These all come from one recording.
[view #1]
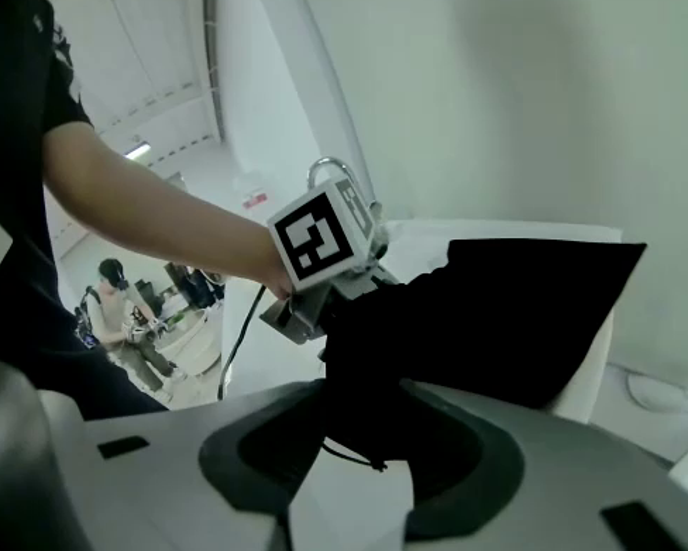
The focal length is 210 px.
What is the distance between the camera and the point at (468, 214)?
Around 50.0 centimeters.
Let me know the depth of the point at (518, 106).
Close to 26.1 centimeters.
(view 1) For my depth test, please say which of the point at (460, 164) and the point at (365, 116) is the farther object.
That would be the point at (365, 116).
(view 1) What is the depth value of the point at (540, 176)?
29.9 centimeters from the camera.
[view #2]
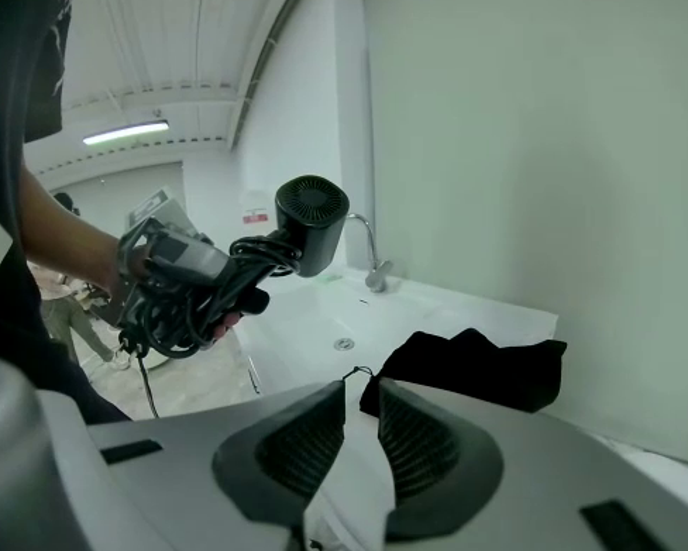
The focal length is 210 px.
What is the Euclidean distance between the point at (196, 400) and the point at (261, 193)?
My estimate is 158.6 centimeters.
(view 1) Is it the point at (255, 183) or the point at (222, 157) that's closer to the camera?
The point at (255, 183) is closest.
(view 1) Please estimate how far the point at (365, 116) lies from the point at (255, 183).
About 118.3 centimeters.
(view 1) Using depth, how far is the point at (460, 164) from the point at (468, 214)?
About 13.7 centimeters apart.
